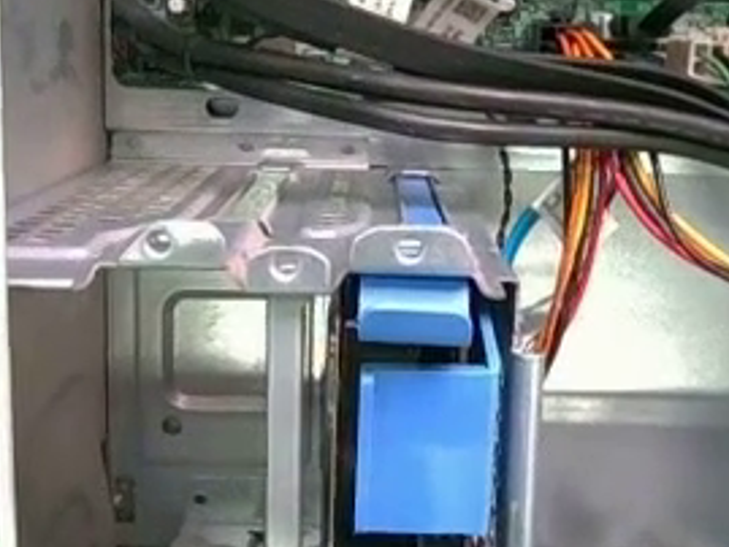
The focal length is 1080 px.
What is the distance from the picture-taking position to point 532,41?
27.5 cm

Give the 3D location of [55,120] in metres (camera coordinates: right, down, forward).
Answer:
(-0.073, -0.037, 0.256)

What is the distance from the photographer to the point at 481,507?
16.6 cm

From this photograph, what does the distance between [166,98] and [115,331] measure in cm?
7.1

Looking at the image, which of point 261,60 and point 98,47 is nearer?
point 261,60

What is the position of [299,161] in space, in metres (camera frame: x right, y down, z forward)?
(-0.018, -0.032, 0.302)

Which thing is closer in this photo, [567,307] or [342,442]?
[342,442]

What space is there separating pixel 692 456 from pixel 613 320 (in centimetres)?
5.1

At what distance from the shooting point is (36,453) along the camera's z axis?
0.25 meters

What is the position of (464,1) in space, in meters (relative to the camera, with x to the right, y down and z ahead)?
(0.022, -0.059, 0.228)

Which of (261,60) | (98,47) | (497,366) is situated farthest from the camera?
(98,47)

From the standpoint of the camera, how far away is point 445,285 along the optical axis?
0.16 metres

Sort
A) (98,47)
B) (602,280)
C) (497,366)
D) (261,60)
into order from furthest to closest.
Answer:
(602,280) > (98,47) > (261,60) > (497,366)

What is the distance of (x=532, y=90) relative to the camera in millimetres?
224

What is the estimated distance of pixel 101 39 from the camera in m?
0.29

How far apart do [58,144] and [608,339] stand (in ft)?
0.55

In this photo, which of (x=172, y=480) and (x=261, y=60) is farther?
(x=172, y=480)

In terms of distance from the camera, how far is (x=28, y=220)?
203 millimetres

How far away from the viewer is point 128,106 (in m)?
0.30

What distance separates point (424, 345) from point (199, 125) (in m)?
0.16

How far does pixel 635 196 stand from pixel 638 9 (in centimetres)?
7.1

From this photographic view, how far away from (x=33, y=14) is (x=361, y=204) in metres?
0.09

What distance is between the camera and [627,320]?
32.2 centimetres
